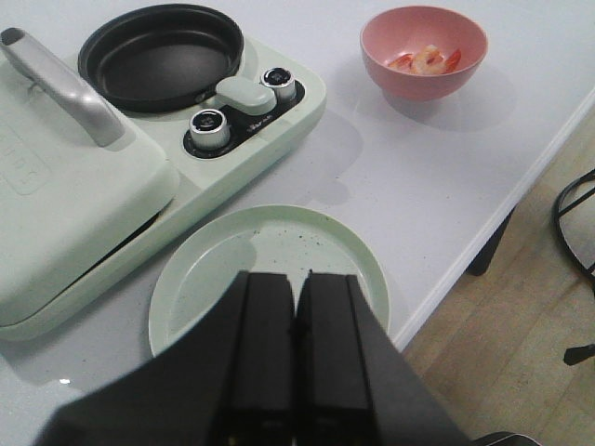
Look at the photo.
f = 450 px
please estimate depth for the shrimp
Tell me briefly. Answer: 54.1 centimetres or so.
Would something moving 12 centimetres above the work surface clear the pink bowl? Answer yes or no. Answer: Yes.
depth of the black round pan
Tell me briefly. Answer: Depth: 49.8 centimetres.
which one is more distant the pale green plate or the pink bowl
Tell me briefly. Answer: The pink bowl is deeper.
